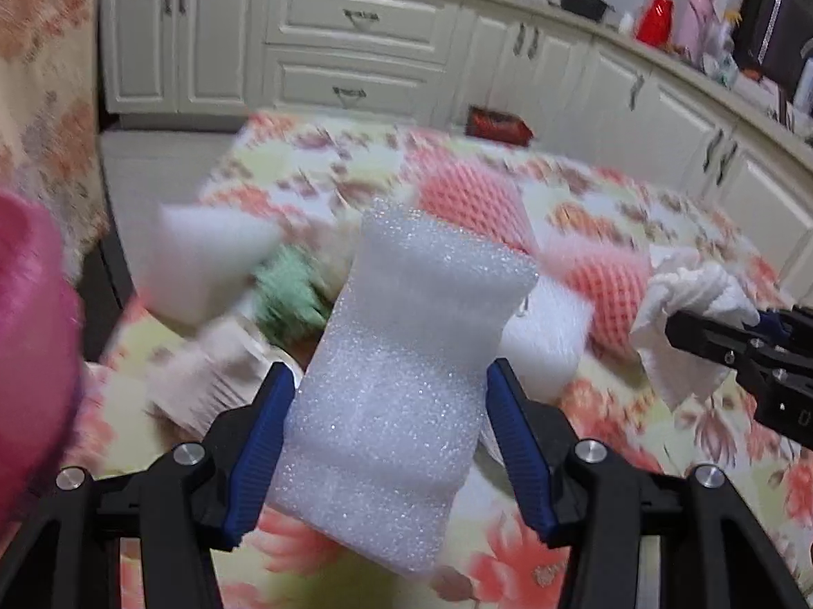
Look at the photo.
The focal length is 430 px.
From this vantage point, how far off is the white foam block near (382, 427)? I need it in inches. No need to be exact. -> It's about 4 inches away.
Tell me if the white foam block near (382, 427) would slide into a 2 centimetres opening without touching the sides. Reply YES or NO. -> NO.
